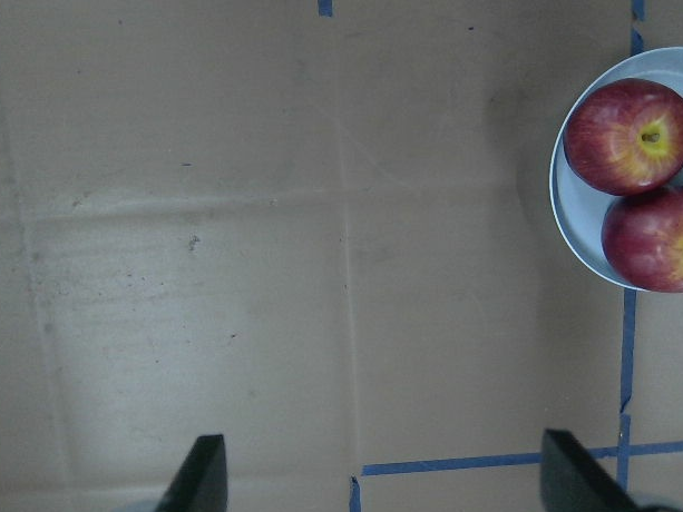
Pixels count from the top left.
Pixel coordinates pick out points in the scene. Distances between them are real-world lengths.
Find the distance between pixel (244, 308) and pixel (491, 378).
Answer:
21.6 cm
Tell me the distance from the viewpoint to pixel (491, 378).
Answer:
43.7 cm
camera to pixel (275, 346) distance pls
Answer:
42.7 cm
